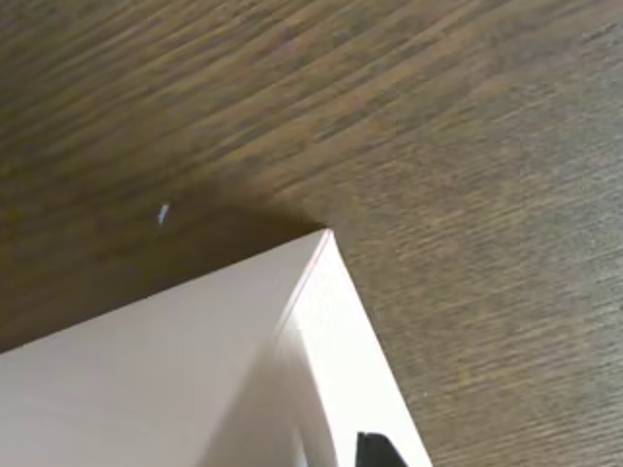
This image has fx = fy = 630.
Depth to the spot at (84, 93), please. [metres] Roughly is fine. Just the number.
0.16
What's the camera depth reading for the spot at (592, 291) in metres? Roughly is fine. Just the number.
0.15
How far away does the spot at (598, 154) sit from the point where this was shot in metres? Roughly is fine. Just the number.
0.14
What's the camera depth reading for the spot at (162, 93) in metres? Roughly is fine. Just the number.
0.16
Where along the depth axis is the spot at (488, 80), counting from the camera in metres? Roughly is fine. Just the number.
0.14
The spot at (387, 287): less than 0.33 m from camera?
yes
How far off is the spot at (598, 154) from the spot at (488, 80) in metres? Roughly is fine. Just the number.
0.03
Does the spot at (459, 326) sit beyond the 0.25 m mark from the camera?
no
